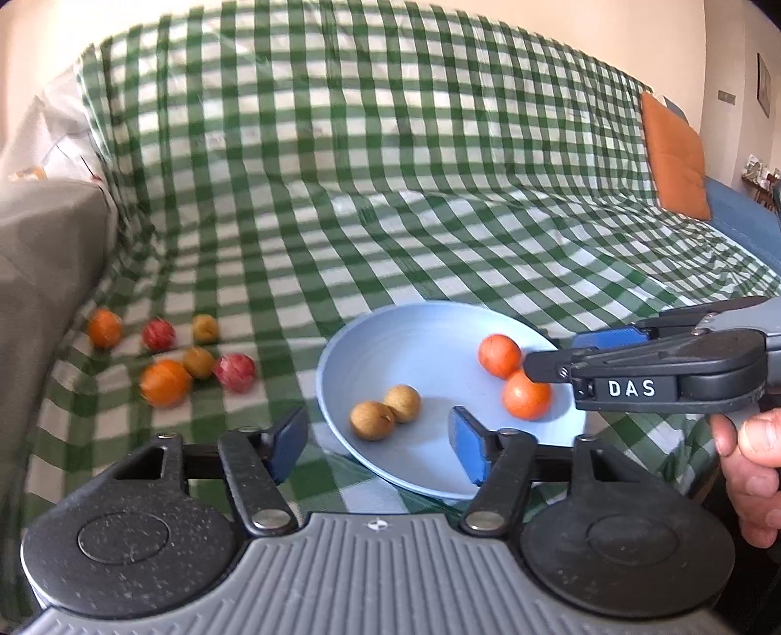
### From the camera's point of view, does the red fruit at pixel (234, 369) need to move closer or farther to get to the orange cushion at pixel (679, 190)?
Farther.

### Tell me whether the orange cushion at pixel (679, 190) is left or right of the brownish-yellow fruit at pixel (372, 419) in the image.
Right.

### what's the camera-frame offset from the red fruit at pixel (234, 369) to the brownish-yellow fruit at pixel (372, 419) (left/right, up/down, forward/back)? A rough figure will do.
10 centimeters to the right / 3 centimeters down / 3 centimeters back.

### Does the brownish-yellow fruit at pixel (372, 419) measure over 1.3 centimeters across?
Yep.

